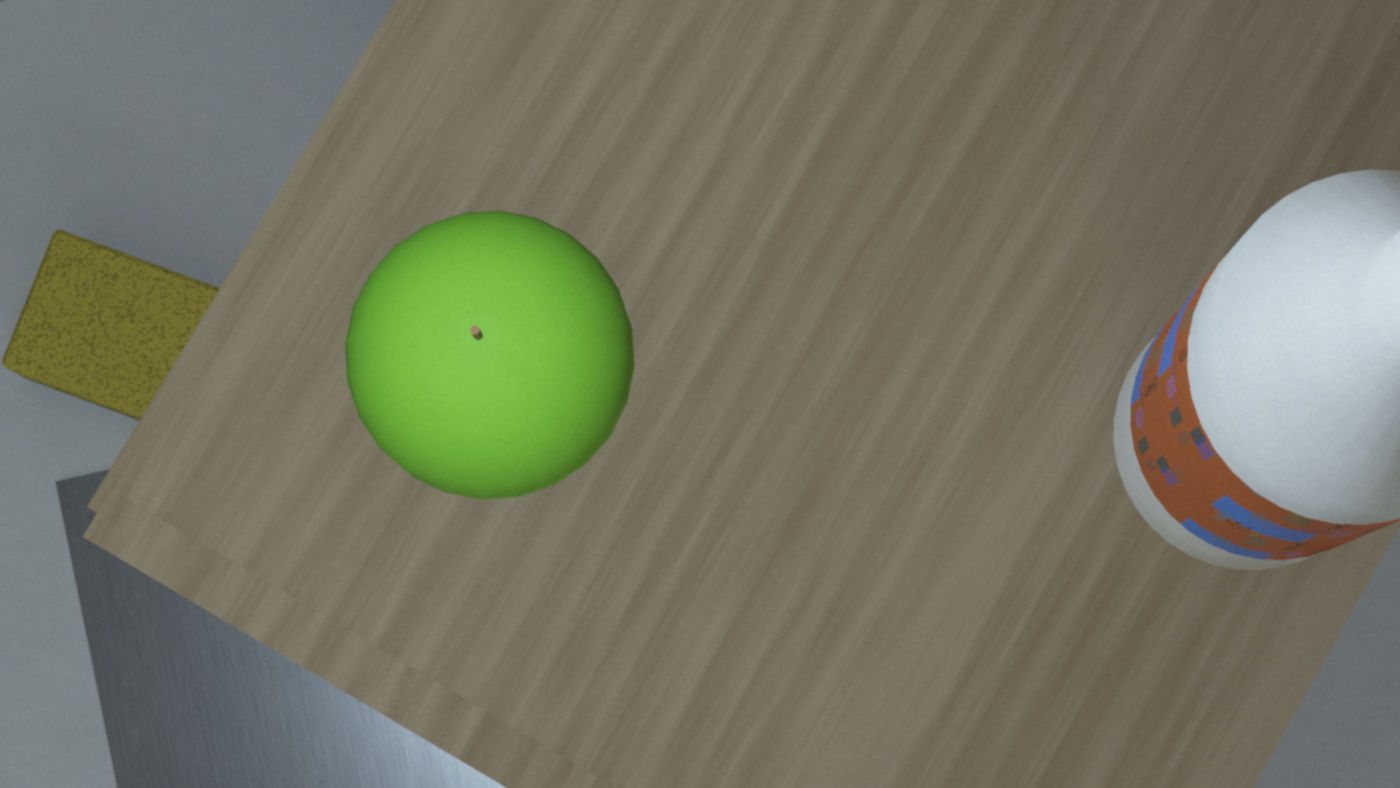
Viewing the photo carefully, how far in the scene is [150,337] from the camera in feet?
4.263

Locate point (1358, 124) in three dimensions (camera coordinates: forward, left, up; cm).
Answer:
(86.6, -18.7, 7.7)

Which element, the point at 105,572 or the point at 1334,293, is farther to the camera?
the point at 105,572

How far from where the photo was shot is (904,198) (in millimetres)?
866

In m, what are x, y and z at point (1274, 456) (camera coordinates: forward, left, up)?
(0.664, -0.125, -0.014)

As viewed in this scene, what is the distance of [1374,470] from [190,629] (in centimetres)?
76.6

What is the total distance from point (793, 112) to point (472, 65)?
0.305 feet

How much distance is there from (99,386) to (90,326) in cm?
2.6

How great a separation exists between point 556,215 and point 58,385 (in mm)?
493

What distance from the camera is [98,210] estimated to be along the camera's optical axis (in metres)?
1.344

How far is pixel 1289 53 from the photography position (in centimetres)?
86.9

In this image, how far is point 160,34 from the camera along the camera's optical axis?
4.442ft

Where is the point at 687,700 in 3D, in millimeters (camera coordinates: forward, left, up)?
(849, 3, -85)

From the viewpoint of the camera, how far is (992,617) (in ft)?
2.789

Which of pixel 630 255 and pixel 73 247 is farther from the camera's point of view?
pixel 73 247

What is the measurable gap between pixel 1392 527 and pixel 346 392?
29.6 centimetres

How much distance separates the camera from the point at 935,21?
87.2cm

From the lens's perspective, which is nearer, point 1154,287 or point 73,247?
point 1154,287

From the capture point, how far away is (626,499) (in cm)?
85.6

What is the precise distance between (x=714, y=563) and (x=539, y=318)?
3.99 inches

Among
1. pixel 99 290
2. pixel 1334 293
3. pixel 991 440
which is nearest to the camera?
pixel 1334 293

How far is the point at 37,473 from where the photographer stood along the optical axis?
133.0 centimetres

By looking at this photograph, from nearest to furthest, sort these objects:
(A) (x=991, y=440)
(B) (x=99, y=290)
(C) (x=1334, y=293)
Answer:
1. (C) (x=1334, y=293)
2. (A) (x=991, y=440)
3. (B) (x=99, y=290)
